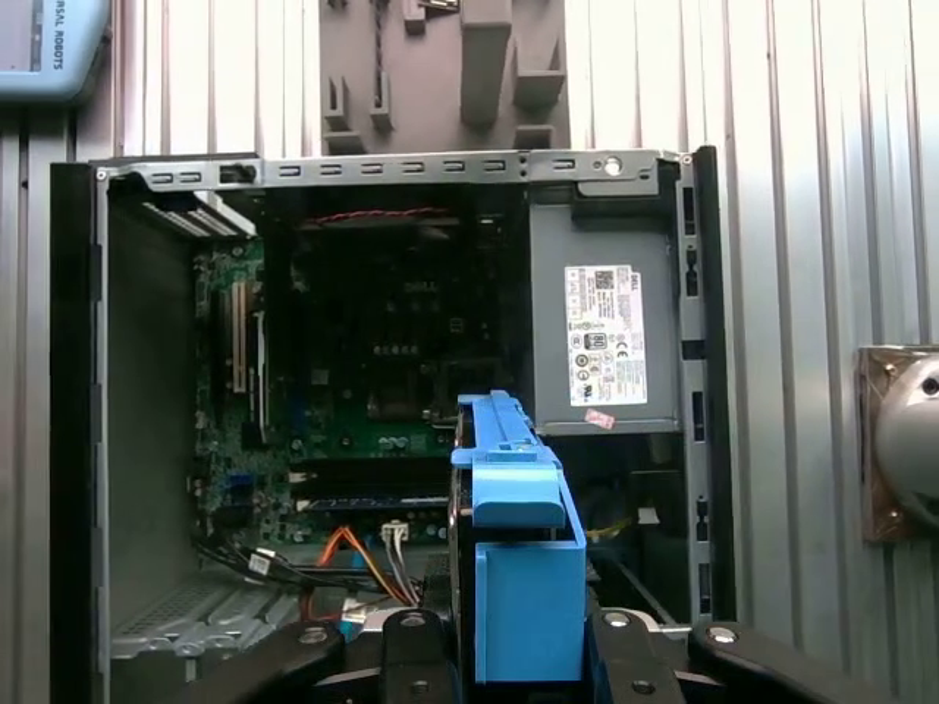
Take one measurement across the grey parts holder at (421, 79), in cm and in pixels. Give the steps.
Physical span ≈ 20.0 cm
Edge pixels: (322, 78), (565, 71)
Span in pixels = sqrt((565 - 322)^2 + (78 - 71)^2) = 243 px
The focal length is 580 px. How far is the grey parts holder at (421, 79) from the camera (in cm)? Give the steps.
Distance = focal length * physical span / span in pixels = 580 * 20.0 / 243 = 47.7 cm
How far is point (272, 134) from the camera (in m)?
0.488
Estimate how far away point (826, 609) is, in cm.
47.4
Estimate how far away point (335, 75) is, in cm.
48.3
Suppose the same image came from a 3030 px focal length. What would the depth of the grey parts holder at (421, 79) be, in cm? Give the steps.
Distance = focal length * physical span / span in pixels = 3030 * 20.0 / 243 = 249.4 cm
